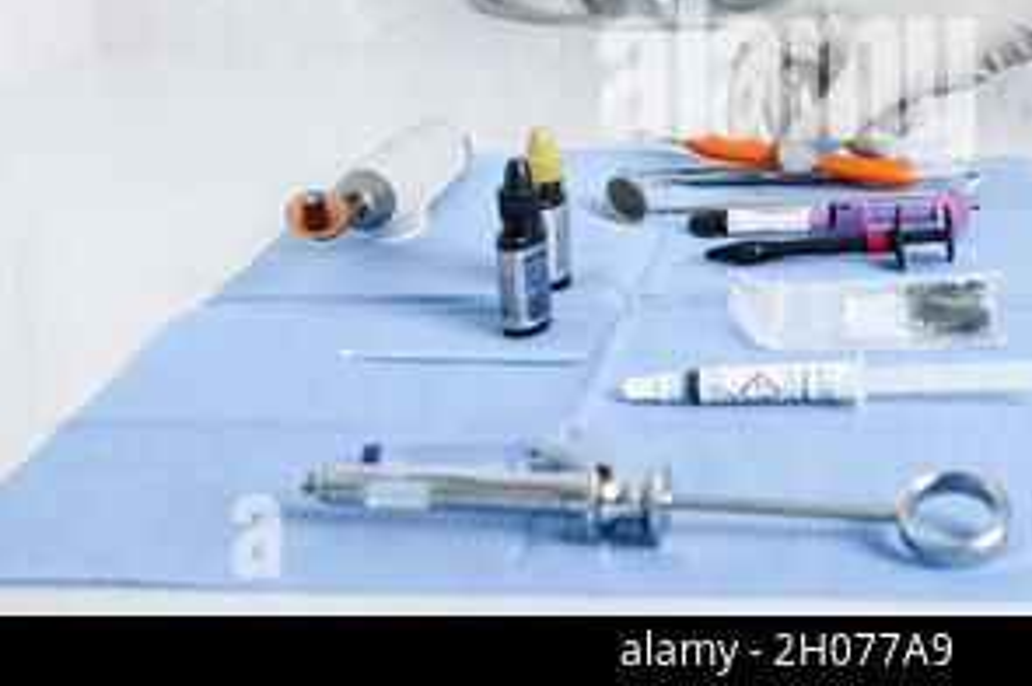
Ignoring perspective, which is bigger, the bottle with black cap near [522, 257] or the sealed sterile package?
the sealed sterile package

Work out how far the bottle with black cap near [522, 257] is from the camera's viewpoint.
34.9 inches

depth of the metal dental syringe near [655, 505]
29.4 inches

